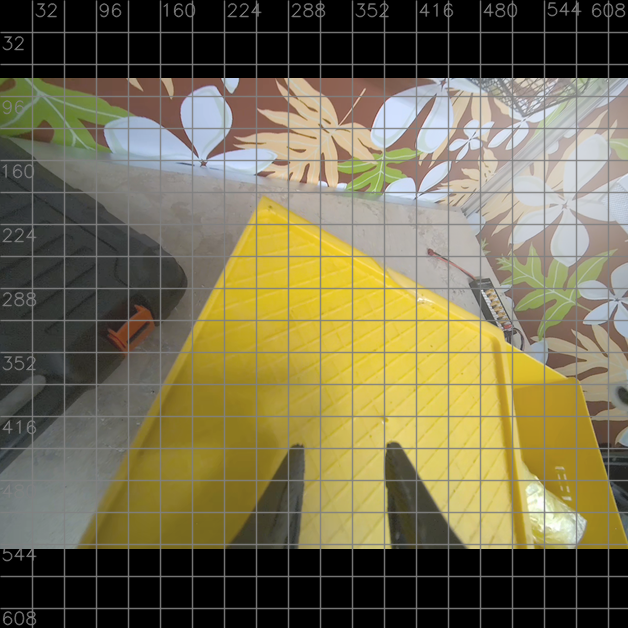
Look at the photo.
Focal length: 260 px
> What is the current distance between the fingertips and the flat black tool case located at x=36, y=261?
0.283 m
